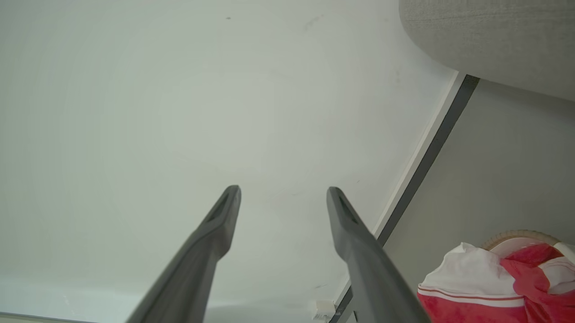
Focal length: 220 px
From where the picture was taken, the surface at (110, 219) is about 68.0 cm away.
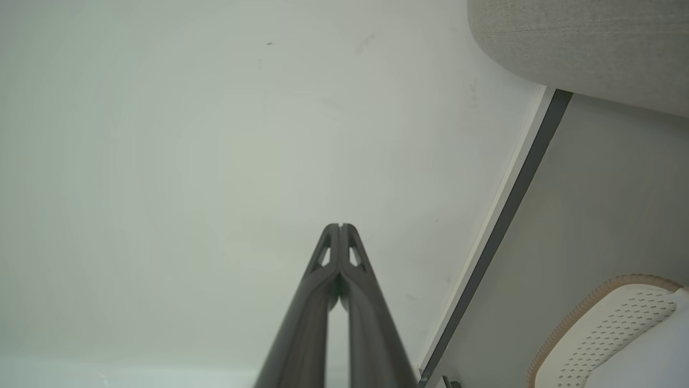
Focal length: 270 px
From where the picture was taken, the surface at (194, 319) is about 79.3 cm away.
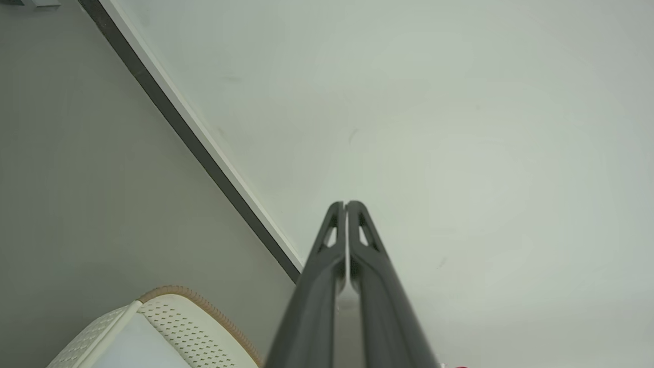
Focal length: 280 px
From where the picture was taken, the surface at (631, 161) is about 50.2 cm away.
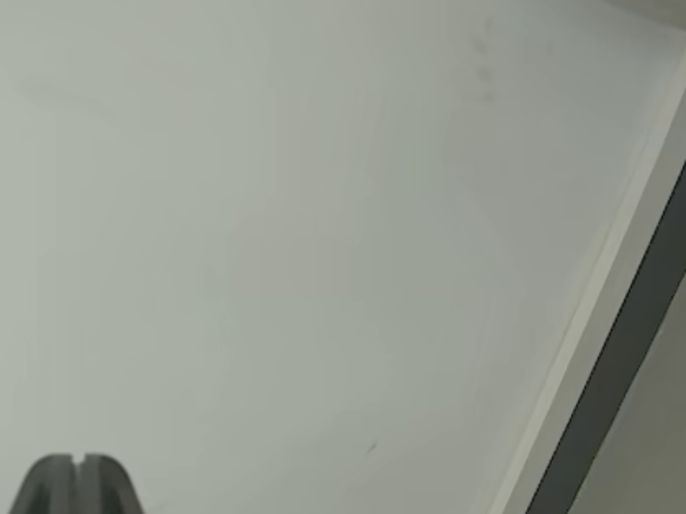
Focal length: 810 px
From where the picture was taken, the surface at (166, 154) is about 53.5 cm away.
